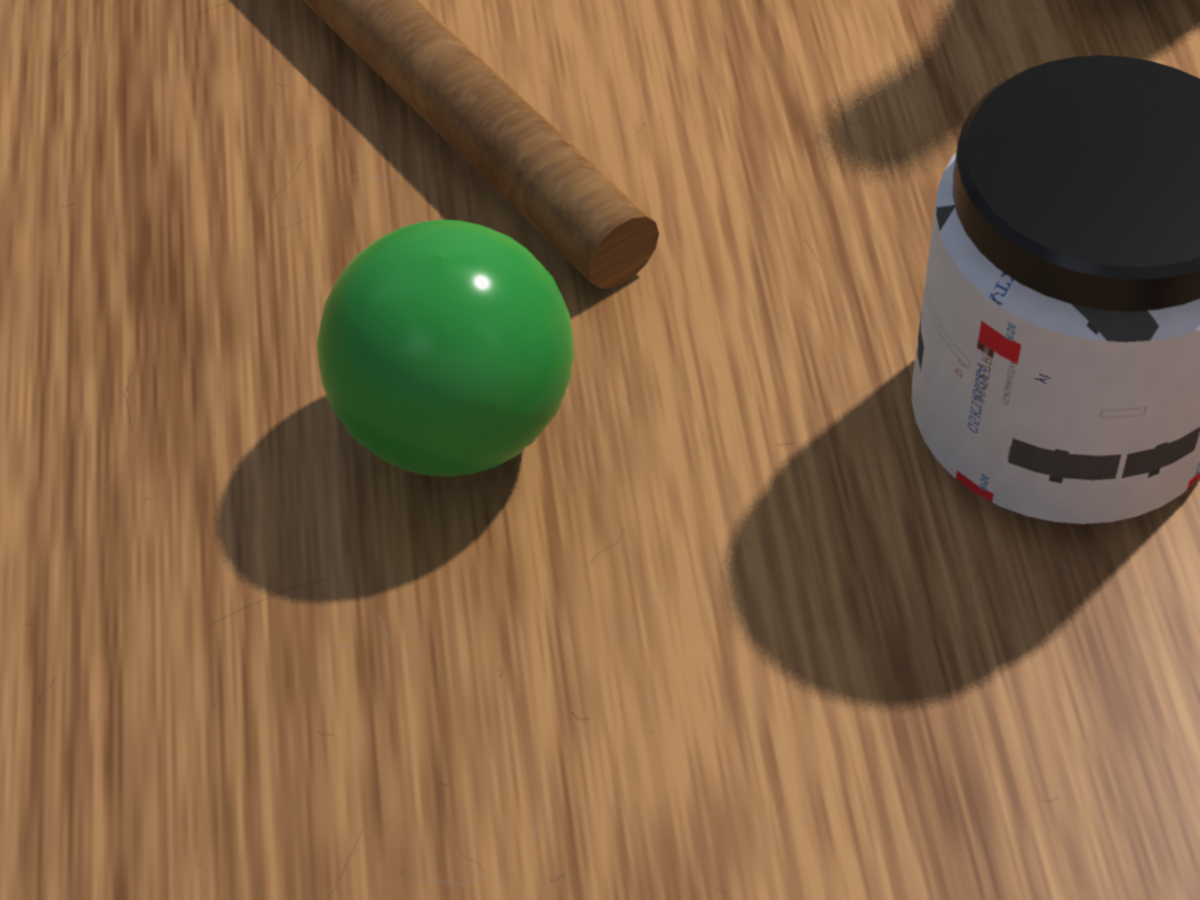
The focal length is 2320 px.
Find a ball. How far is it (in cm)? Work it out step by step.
Pixel: (445, 348)
Opposite edges: (317, 348), (573, 348)
Apparent size = 573 - 317 = 256 px
Physical size ≈ 6.5 cm
Distance = focal length × physical size / apparent size = 2320 × 6.5 / 256 = 58.9 cm
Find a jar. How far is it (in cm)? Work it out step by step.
Pixel: (1068, 293)
Opposite edges: (1056, 60), (1056, 521)
Apparent size = 521 - 60 = 461 px
Physical size ≈ 11.7 cm
Distance = focal length × physical size / apparent size = 2320 × 11.7 / 461 = 58.9 cm
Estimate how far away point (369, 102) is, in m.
0.713
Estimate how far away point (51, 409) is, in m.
0.638
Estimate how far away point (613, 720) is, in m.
0.572
